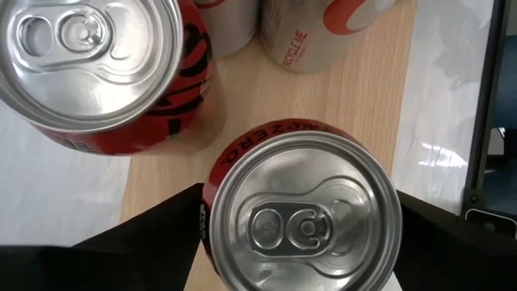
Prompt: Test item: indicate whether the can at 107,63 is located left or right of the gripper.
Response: left

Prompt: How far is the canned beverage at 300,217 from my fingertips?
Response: 36 mm

